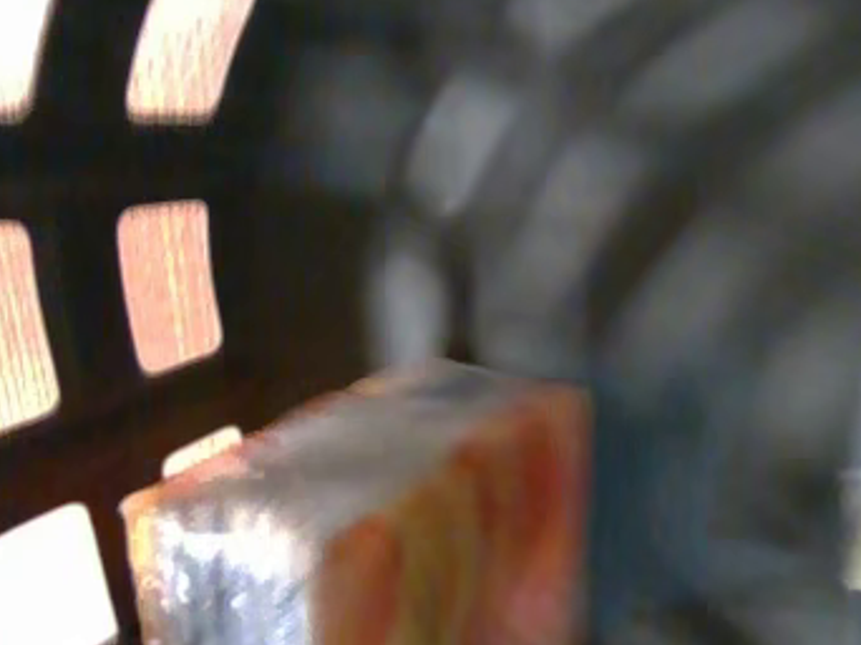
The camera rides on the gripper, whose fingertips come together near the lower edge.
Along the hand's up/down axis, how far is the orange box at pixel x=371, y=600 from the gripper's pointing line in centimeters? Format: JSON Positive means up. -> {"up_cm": 2.3}
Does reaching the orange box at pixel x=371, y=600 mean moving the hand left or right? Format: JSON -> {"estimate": "left"}
